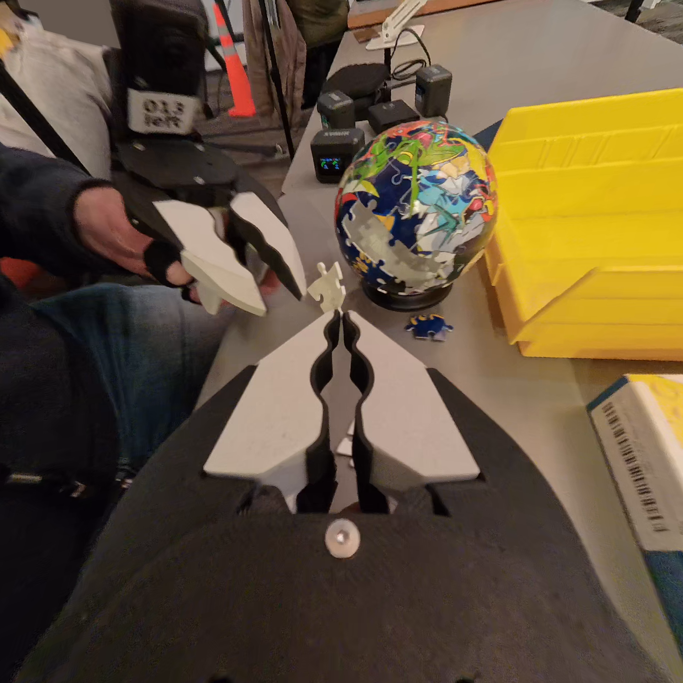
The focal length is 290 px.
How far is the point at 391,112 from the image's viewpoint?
52.5cm

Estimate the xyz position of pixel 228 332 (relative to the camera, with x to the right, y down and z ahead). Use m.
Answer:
(-0.113, -0.009, 0.289)

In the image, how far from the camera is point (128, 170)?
177 millimetres

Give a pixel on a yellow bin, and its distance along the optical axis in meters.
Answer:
[591, 221], 0.306 meters

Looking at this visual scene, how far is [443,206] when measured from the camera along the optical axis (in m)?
0.181

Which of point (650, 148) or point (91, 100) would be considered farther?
point (91, 100)

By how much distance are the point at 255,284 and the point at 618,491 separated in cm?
25.0

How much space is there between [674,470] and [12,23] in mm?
1487

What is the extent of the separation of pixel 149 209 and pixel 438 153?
179mm

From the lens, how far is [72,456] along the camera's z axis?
9.04 inches

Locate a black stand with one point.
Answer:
(406, 300)

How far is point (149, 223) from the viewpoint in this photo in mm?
164

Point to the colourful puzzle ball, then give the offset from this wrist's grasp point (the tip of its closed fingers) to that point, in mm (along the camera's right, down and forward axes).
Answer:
(414, 214), offset (46, -67, 32)

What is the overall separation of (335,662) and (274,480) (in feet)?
0.106

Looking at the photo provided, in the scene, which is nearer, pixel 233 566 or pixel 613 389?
pixel 233 566

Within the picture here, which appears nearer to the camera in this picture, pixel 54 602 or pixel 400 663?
pixel 400 663

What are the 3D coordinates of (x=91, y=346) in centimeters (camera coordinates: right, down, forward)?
(-28.0, 0.6, 32.1)

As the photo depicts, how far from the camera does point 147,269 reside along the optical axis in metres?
0.224

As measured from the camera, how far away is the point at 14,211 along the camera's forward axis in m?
0.242

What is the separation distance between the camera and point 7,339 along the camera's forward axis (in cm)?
20.9
